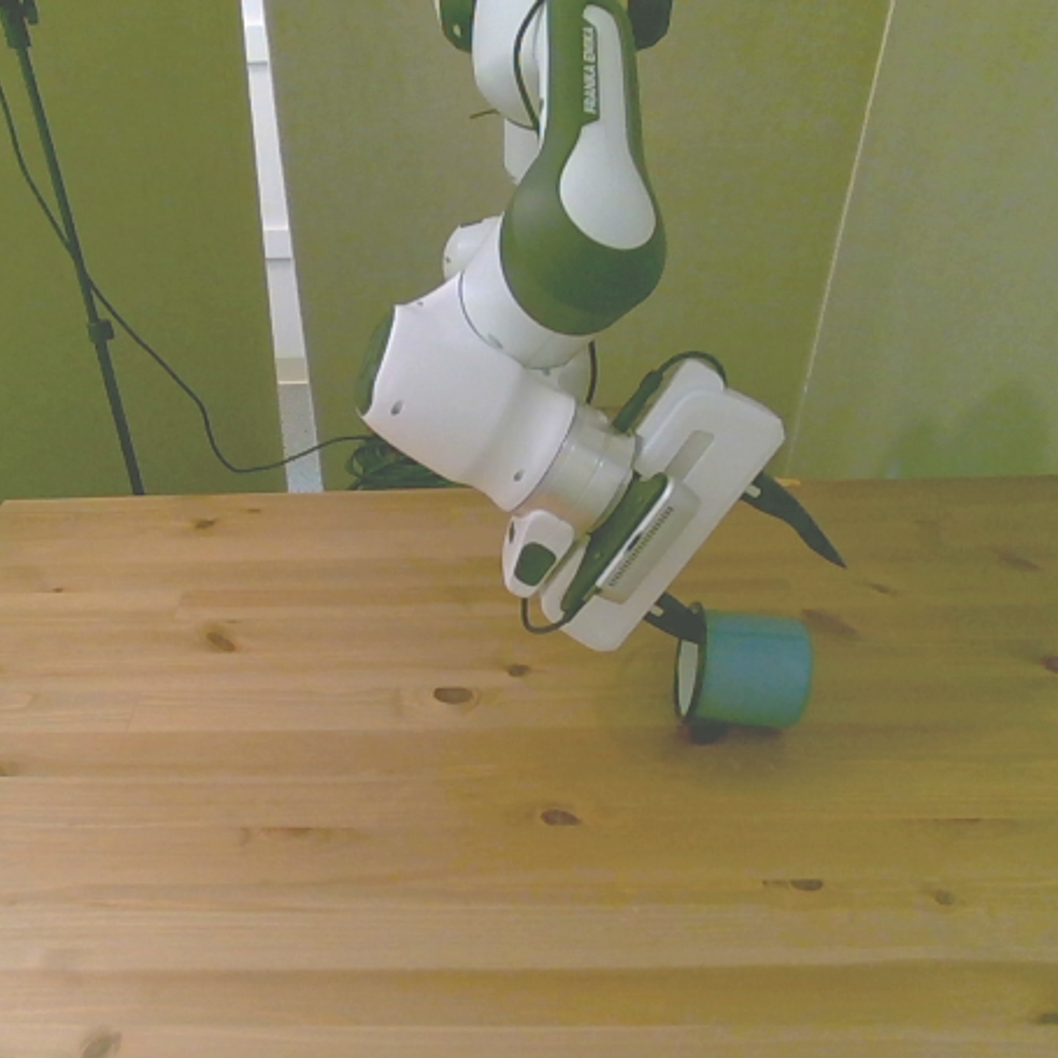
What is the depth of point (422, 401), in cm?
55.2
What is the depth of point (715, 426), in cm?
57.1
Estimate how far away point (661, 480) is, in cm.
59.2
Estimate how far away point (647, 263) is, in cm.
51.7
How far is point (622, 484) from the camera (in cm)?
58.5
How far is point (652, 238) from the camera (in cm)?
51.6
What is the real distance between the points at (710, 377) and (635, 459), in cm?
6.7
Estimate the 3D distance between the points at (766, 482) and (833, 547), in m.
0.069
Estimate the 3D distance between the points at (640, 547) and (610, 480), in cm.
6.6
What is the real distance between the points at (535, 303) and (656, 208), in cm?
8.8
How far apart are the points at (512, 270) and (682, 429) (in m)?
0.147
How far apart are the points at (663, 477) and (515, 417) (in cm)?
11.1
